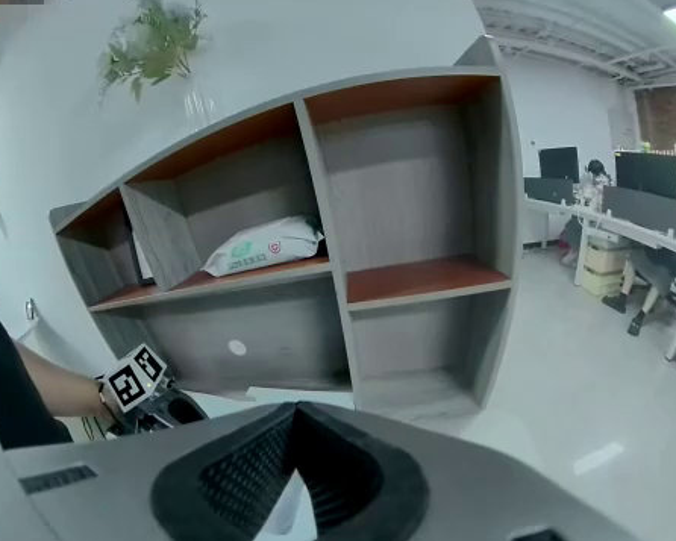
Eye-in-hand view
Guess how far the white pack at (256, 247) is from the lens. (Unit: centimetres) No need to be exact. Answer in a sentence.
The white pack at (256, 247) has a depth from the camera of 32 centimetres.
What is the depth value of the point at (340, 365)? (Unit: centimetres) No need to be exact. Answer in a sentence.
The z-distance from the camera to the point at (340, 365) is 53 centimetres.
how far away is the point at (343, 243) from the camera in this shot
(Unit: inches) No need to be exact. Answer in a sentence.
Looking through the camera, the point at (343, 243) is about 17 inches away.
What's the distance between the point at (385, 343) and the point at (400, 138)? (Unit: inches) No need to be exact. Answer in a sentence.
In the real scene, the point at (385, 343) and the point at (400, 138) are separated by 16 inches, point to point.
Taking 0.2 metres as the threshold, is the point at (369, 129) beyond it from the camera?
yes
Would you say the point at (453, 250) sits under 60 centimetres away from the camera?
yes
